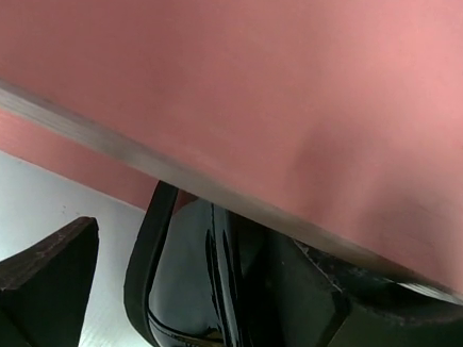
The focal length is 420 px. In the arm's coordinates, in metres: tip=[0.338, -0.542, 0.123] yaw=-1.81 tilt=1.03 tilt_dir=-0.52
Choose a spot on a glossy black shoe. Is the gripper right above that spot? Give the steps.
Glossy black shoe: at (198, 302)
Going straight down, the gripper lands at: (181, 223)
Offset right in the picture ≈ 0.006 m
Offset up in the picture ≈ -0.028 m
Picture right, in the arm's axes = (cos(yaw), sin(yaw)) = (cos(-1.81), sin(-1.81)) = (-0.237, -0.972)
Picture up, in the arm's axes = (-sin(yaw), cos(yaw)) = (0.972, -0.237)
Move = offset right · picture right + offset up · picture up = 0.006 · (-0.237, -0.972) + (-0.028) · (0.972, -0.237) = (-0.029, 0.001) m
Goal = tip + move = (0.338, -0.542) + (-0.029, 0.001) = (0.309, -0.541) m
Length of the move = √((-0.029)² + 0.001²) = 0.029 m
Lined up (within 0.02 m)? 0.029 ≥ 0.02, so no
